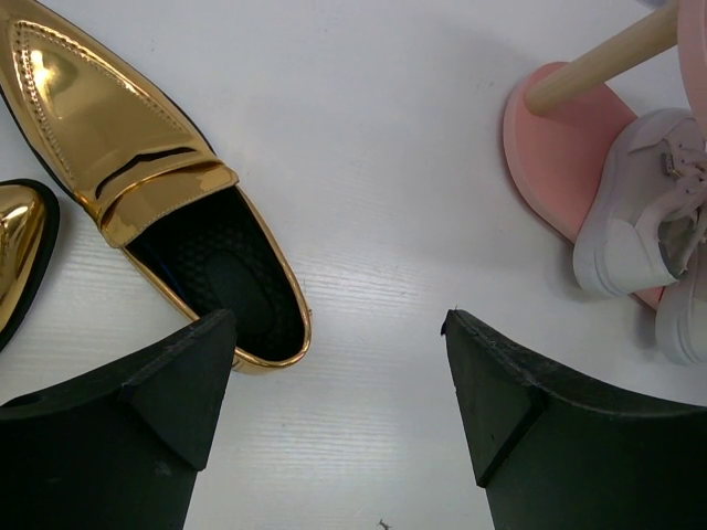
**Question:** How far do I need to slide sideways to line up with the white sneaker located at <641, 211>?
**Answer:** Right 269 millimeters.

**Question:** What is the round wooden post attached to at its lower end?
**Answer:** The wooden post stands on a flat pink base.

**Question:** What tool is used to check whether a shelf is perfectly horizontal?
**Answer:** A spirit level

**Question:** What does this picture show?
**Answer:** A gripper's two dark jaws are over a white surface with shiny gold loafers on the left and small white sneakers by a pink stand on the right.

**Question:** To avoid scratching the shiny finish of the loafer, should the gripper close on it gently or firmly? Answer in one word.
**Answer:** Gently

